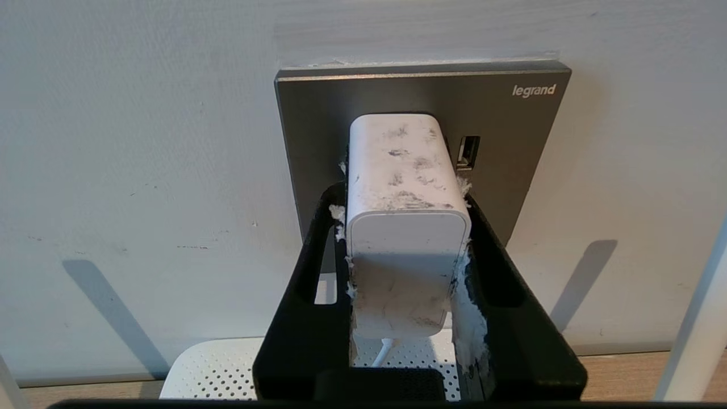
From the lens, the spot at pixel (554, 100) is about 10.6 cm away.
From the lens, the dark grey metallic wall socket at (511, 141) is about 11.4 cm away.
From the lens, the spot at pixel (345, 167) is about 11.7 cm away.
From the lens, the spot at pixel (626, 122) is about 12.1 cm away.
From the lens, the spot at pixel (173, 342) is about 20.7 cm away.
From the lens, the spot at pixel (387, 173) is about 9.2 cm away.
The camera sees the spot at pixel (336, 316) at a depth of 7.8 cm.
